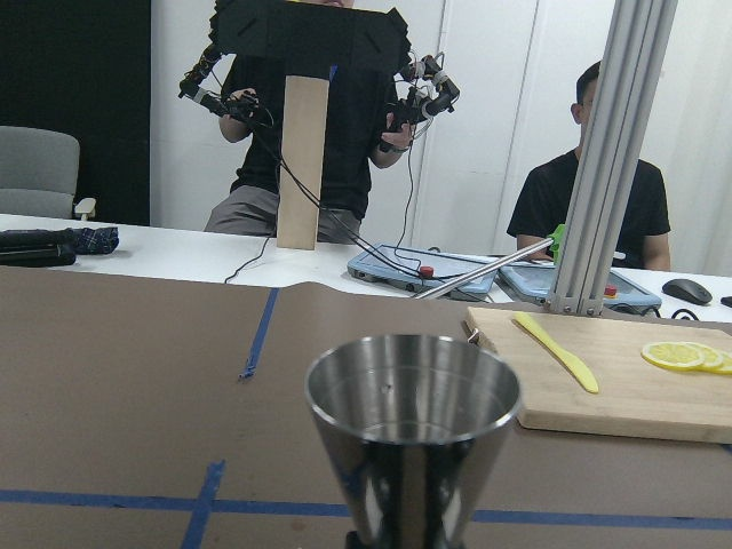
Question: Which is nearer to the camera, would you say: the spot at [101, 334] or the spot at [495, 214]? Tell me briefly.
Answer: Should be the spot at [101, 334].

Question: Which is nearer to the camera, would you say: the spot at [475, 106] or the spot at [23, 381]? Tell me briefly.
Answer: Should be the spot at [23, 381].

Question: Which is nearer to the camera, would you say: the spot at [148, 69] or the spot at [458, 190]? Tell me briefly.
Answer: Should be the spot at [148, 69].

